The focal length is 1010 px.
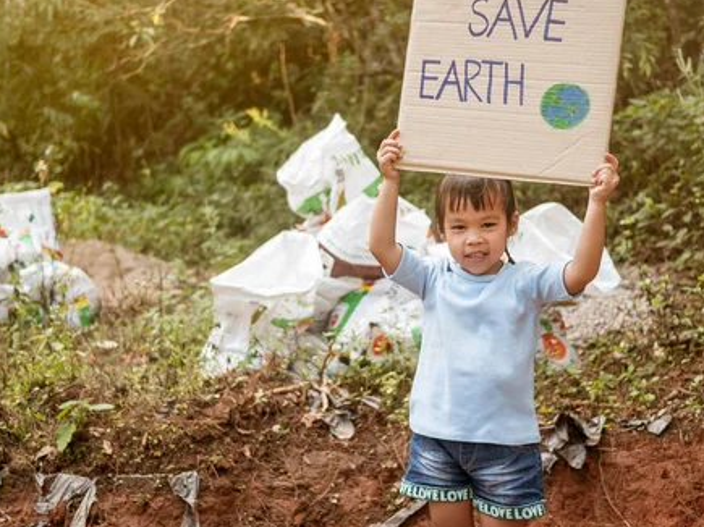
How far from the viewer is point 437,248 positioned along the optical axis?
3.75 metres

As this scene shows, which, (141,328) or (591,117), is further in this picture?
(141,328)

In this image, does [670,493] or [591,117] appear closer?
[591,117]

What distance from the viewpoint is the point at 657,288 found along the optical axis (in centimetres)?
376

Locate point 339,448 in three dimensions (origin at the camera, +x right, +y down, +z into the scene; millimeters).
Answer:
(-42, 594, 3252)

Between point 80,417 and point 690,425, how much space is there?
1908 millimetres

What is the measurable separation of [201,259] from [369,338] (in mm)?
2810

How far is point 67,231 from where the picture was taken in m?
6.28

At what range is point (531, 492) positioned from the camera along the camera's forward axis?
2143 millimetres

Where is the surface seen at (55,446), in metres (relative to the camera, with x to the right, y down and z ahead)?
(-0.90, 0.56, 3.08)

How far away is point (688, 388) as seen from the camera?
3382 mm

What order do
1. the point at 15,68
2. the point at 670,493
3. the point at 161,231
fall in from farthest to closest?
the point at 15,68, the point at 161,231, the point at 670,493

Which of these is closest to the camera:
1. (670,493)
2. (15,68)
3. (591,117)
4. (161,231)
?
(591,117)

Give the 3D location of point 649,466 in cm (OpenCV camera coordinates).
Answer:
(89, 61, 305)

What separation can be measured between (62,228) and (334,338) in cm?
316

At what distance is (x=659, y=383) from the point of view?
3473 millimetres

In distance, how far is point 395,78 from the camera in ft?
23.4

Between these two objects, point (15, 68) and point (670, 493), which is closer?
point (670, 493)

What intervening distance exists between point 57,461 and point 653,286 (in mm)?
2216

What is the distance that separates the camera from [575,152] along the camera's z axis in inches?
83.4

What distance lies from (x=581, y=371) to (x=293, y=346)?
1075 millimetres

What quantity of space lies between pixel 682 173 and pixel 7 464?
127 inches

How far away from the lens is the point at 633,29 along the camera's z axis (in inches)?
231
